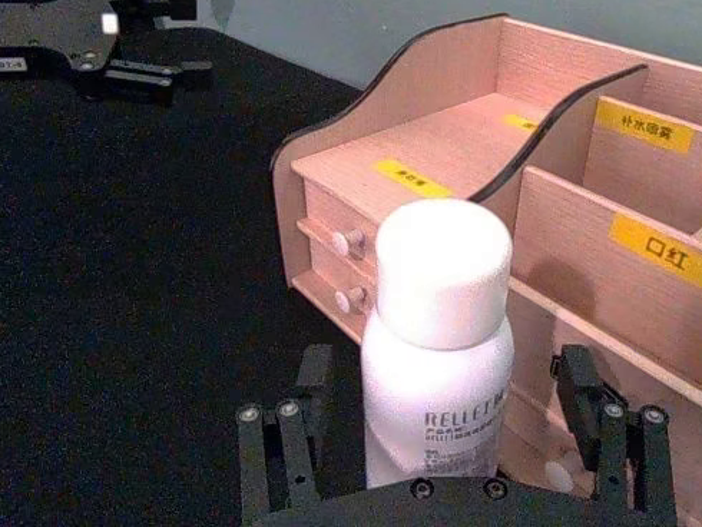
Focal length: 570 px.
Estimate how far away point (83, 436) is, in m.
0.25
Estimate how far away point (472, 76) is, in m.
0.38
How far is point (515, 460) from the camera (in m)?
0.24
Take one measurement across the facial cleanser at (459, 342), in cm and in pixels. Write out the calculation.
Real span ≈ 4.2 cm
Endpoints: (361, 344), (513, 341)
Span in the image = √((513 − 361)² + (344 − 341)²) = 152 px
